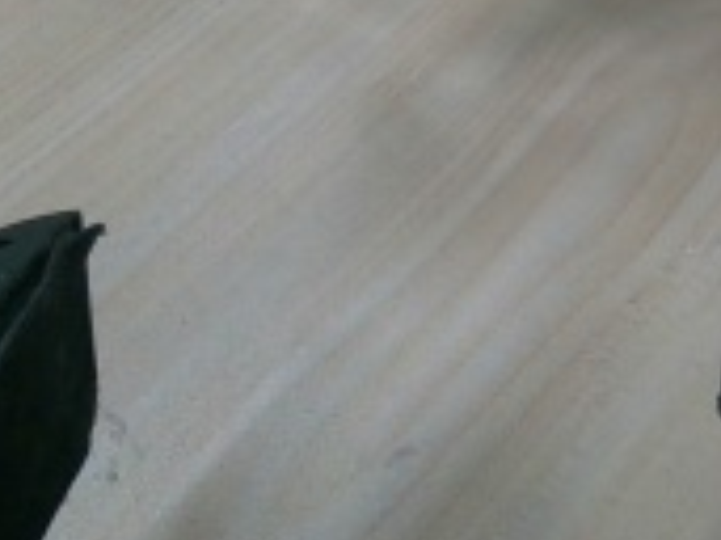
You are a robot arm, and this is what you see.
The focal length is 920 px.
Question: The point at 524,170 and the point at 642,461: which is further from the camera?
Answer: the point at 524,170

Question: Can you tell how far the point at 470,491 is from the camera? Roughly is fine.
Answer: 5 inches

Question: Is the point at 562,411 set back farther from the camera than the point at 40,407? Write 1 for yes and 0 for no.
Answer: 1

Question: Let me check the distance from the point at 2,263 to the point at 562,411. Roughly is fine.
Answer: 3 inches

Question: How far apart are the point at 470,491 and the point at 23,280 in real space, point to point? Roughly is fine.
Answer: 3 inches

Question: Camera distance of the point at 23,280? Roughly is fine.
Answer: 3 inches

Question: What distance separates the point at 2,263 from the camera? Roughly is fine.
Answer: 3 inches

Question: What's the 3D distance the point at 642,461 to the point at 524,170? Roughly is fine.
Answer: 2 inches

